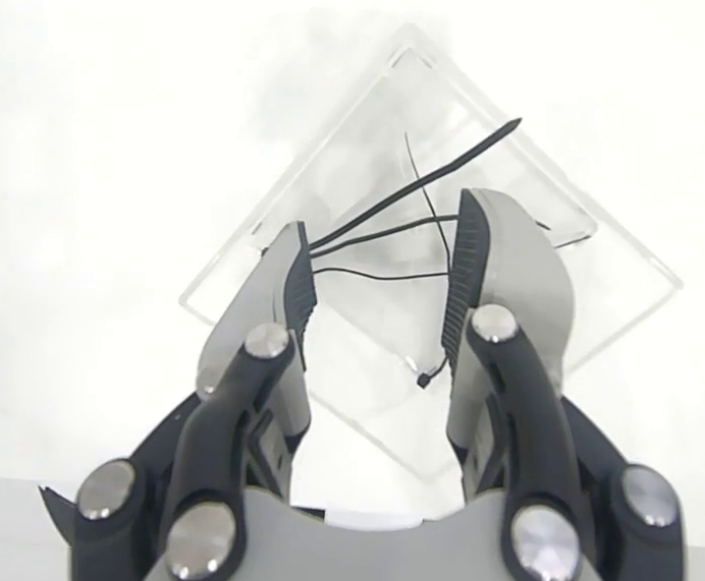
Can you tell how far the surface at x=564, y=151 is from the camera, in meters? I'd say 0.136 m.
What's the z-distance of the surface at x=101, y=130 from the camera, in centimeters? Close to 15.4 cm.
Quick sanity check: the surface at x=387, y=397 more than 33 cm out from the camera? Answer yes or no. No
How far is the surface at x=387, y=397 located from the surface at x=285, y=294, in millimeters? approx 100 mm
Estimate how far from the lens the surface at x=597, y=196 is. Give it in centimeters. It's about 14.2 cm away.
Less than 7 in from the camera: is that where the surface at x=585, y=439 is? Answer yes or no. Yes
